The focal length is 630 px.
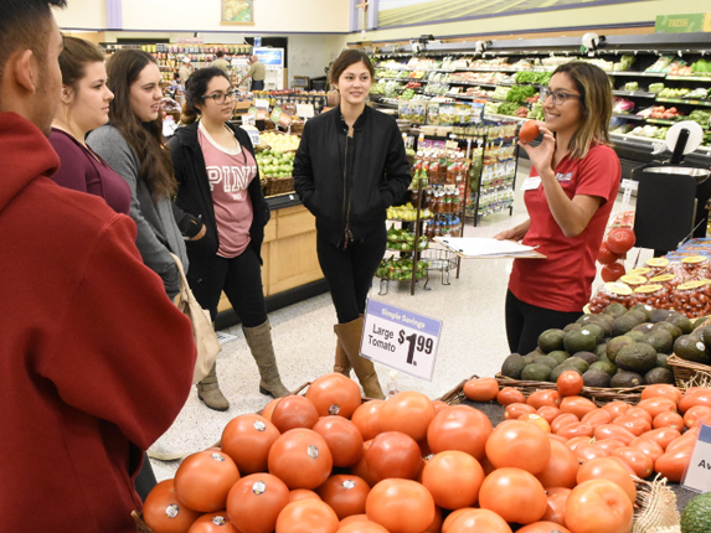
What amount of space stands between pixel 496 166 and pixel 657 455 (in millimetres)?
6304

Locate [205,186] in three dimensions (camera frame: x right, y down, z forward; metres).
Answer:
(-0.70, -0.37, 2.91)

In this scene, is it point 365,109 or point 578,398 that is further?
point 365,109

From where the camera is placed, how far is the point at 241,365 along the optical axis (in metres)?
3.80

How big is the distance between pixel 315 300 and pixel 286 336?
0.73 metres

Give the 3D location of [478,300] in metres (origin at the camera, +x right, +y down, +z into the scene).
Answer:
(0.97, 0.27, 4.98)

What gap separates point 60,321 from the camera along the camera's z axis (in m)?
0.85

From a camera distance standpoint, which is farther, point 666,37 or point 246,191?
point 666,37

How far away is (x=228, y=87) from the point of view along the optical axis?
2.94 metres

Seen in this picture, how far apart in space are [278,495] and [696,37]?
363 inches

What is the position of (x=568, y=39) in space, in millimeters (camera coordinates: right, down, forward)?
(3609, -3854, 10730)

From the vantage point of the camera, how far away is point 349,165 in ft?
9.91

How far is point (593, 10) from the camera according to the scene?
34.6 feet

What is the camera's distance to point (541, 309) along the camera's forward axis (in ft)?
8.23

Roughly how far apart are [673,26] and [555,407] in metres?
8.89

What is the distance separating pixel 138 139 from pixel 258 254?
102 cm

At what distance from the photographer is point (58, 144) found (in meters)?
1.63

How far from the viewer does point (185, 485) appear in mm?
1046

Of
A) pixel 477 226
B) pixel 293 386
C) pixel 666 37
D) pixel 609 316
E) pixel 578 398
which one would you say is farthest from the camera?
pixel 666 37

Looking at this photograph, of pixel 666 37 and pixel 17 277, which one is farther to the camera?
pixel 666 37

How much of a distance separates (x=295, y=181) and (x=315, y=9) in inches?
683

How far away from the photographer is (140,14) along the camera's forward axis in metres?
17.0

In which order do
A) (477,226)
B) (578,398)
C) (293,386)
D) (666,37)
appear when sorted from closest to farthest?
1. (578,398)
2. (293,386)
3. (477,226)
4. (666,37)
